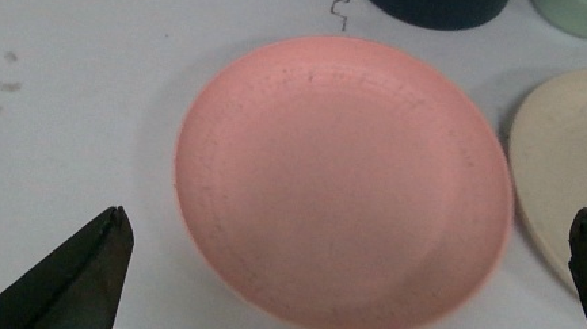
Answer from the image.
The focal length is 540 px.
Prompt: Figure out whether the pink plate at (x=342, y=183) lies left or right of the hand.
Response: Right

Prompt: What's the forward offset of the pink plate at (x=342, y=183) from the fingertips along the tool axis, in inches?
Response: ~8.7 inches

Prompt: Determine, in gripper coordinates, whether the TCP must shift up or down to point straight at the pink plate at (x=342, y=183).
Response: Down

